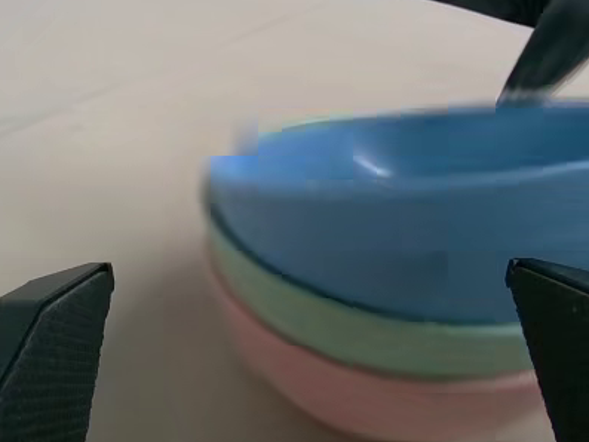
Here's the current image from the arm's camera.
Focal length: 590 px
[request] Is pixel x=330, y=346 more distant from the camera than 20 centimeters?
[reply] No
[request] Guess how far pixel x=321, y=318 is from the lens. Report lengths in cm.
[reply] 15
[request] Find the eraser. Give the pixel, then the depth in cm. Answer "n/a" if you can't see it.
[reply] n/a
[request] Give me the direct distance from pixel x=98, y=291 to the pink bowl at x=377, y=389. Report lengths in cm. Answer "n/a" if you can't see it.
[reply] 8
